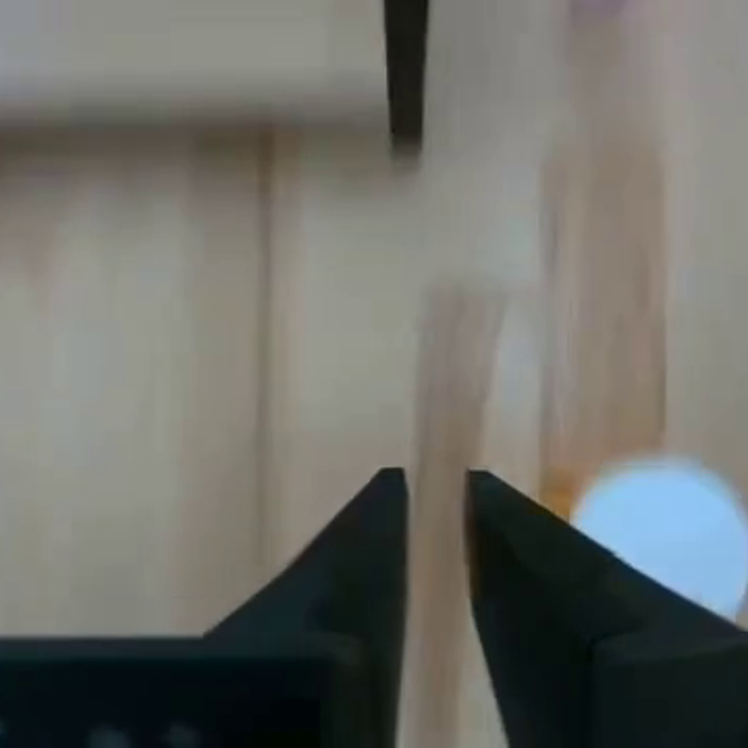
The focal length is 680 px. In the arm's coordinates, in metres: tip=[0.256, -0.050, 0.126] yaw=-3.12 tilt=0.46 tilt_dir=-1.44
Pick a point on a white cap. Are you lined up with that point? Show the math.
White cap: pixel (663, 532)
Where the gripper would land: (426, 475)
Offset right in the image ~ 0.060 m
Offset up in the image ~ -0.014 m
Image right, in the arm's axes = (cos(yaw), sin(yaw)) = (cos(-3.12), sin(-3.12)) = (-1.000, -0.022)
Image up, in the arm's axes = (-sin(yaw), cos(yaw)) = (0.022, -1.000)
Move = offset right * image right + offset up * image up = 0.060 * (-1.000, -0.022) + (-0.014) * (0.022, -1.000) = (-0.060, 0.013) m
New position = tip + move = (0.256, -0.050) + (-0.060, 0.013) = (0.196, -0.037) m
Length of the move = sqrt((-0.060)**2 + 0.013**2) = 0.061 m
Lined up (within 0.02 m)? 0.061 >= 0.02, so no
